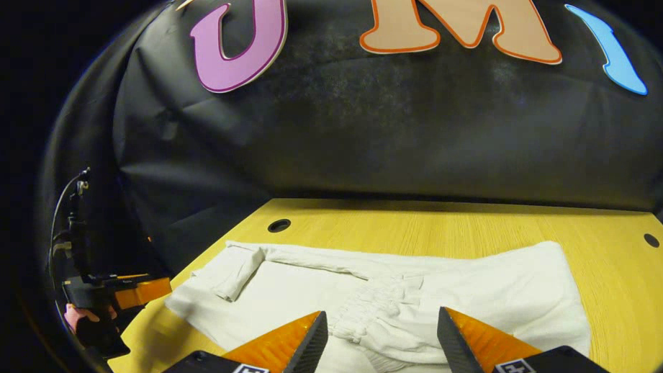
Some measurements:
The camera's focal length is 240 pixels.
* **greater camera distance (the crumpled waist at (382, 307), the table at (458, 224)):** the table
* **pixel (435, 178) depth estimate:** 15 inches
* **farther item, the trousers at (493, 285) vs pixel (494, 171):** pixel (494, 171)
